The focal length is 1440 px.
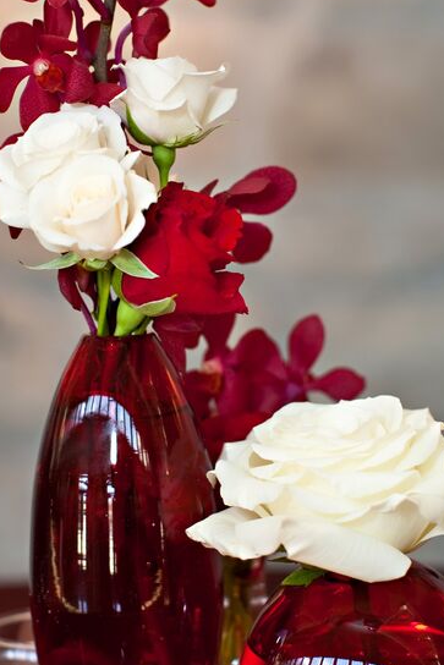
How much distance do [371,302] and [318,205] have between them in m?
0.17

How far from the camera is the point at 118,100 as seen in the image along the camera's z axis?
868 millimetres

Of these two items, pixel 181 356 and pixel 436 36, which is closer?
pixel 181 356

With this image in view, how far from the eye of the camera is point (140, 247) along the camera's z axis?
80 cm

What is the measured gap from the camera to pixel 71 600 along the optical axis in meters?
0.80

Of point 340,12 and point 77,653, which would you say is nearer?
point 77,653

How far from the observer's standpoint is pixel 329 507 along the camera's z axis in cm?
74

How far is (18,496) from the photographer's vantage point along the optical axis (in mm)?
2416

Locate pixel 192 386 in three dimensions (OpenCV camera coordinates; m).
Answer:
(-0.02, 0.03, 0.93)

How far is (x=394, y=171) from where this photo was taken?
2.19m

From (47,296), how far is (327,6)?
25.1 inches

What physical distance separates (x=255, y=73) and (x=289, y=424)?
1501 mm

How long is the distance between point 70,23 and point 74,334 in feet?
5.11

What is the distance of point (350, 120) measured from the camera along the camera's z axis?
2.19 metres

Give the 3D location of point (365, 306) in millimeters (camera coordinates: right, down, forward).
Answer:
(221, -41, 2229)

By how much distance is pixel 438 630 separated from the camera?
759 mm

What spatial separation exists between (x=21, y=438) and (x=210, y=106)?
5.34 feet

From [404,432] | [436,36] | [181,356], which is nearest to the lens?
[404,432]

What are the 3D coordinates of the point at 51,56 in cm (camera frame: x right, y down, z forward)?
(-10, -16, 81)

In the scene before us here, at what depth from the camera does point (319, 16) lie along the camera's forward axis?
7.18 ft

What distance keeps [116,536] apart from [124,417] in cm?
7

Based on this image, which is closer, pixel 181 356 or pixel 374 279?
pixel 181 356

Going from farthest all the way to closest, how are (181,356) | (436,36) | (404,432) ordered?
(436,36)
(181,356)
(404,432)
